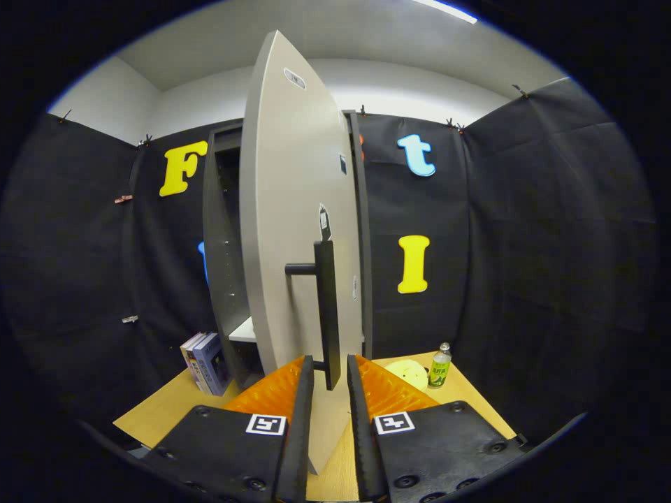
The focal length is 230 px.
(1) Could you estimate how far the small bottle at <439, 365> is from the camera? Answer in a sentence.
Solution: It's about 615 millimetres away.
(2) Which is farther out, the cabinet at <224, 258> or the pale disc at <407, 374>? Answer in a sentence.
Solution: I think the pale disc.
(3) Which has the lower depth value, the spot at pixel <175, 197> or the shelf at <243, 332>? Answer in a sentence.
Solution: The shelf at <243, 332> is nearer.
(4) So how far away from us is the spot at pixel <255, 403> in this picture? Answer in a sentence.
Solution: The spot at pixel <255, 403> sits about 75 millimetres away.
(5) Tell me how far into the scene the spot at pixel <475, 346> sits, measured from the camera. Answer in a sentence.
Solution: The depth is 986 millimetres.
